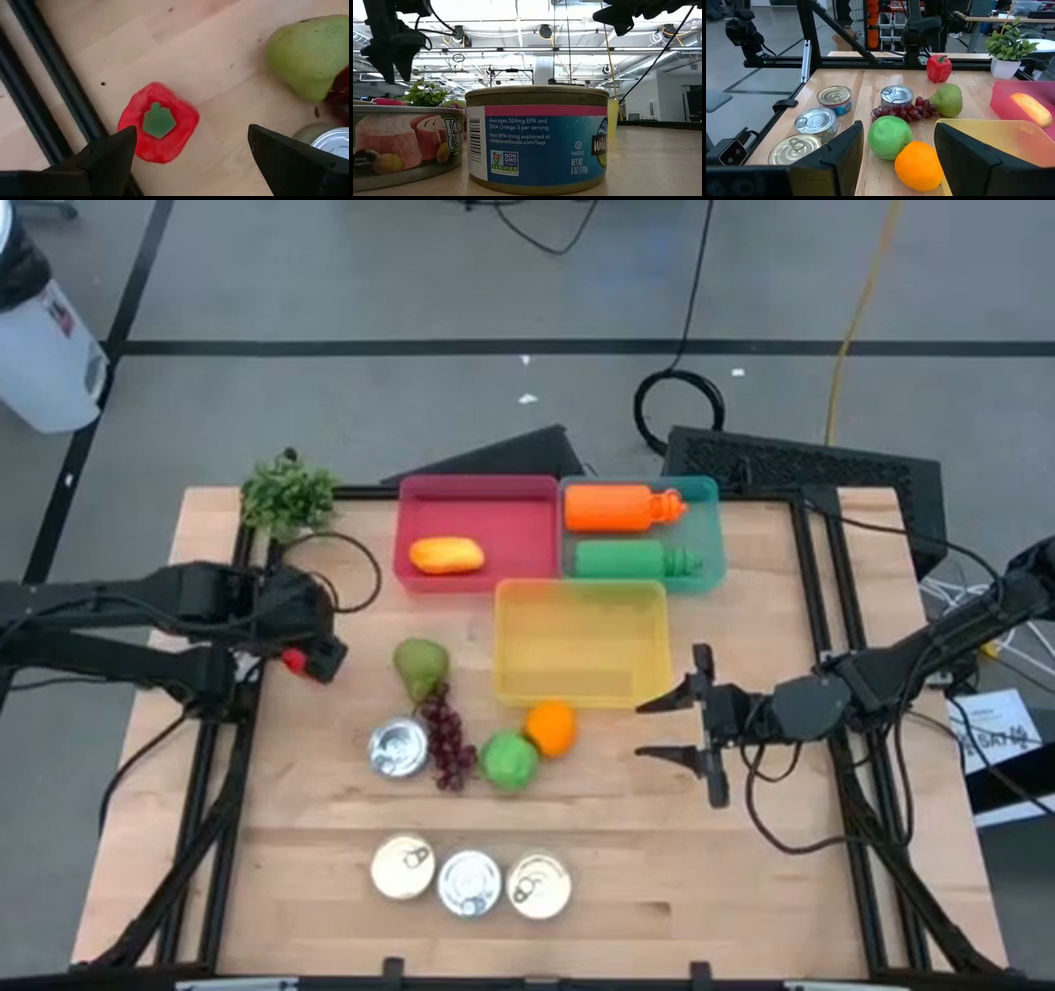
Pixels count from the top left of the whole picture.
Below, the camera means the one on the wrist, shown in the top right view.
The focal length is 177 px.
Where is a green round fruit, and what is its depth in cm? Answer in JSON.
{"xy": [889, 135], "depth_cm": 30.0}
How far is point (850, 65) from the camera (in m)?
0.66
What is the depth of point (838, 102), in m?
0.42
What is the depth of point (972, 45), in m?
2.43
